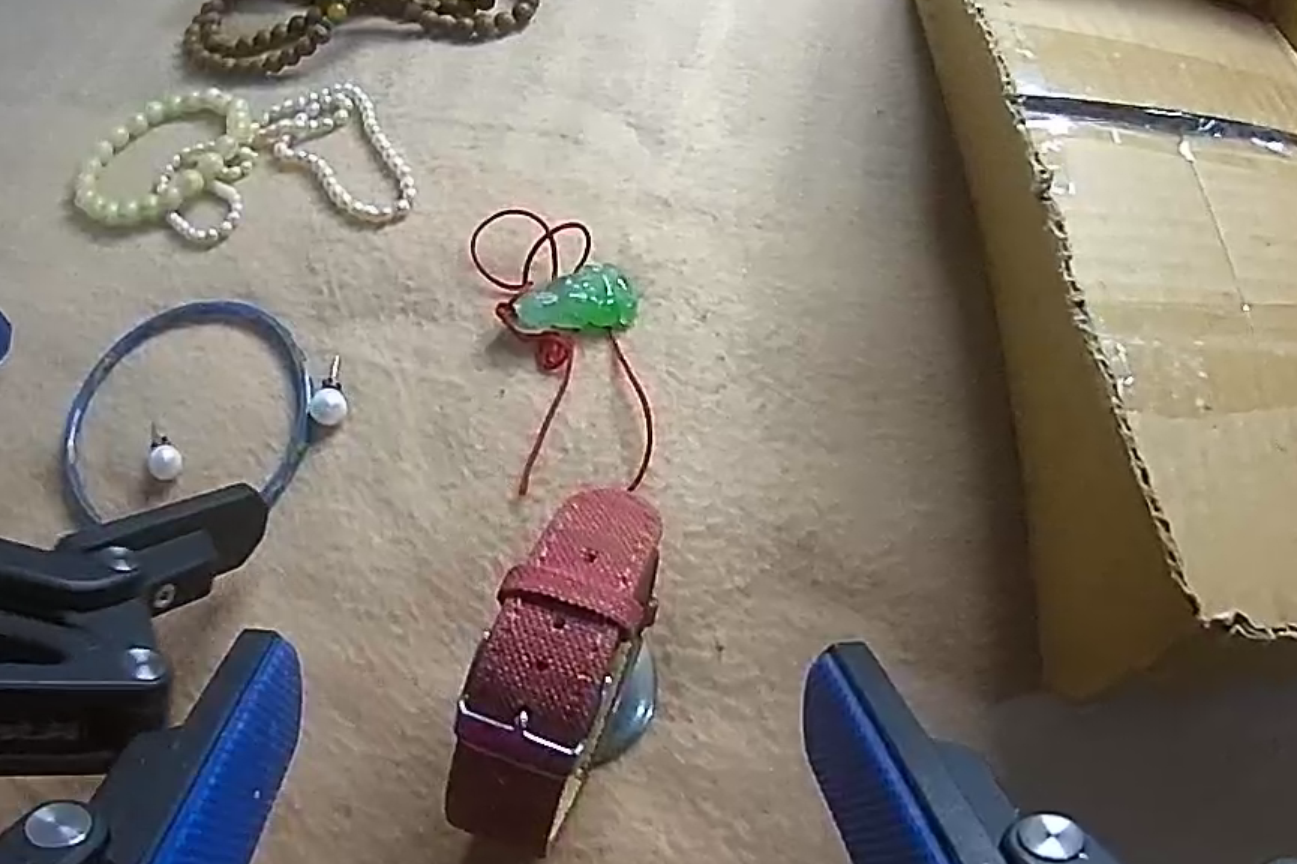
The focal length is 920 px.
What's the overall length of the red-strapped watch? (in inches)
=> 2.4
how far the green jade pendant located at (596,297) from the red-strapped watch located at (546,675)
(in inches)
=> 4.2
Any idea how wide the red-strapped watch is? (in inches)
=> 0.8
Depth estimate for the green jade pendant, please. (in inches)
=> 8.5
